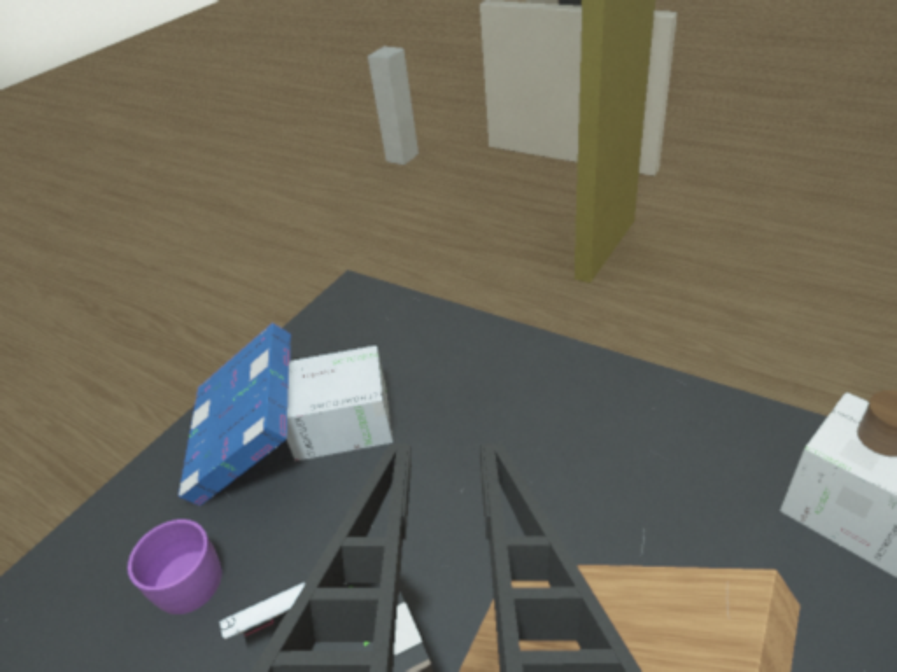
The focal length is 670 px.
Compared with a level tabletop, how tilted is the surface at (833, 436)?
0 degrees

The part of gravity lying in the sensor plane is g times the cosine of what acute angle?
41 degrees

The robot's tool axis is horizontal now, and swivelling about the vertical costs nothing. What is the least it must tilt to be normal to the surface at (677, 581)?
56 degrees

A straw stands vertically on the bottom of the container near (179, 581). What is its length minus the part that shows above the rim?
2.7 cm

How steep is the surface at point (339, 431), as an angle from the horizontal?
90 degrees

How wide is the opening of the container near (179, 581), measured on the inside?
3.6 cm

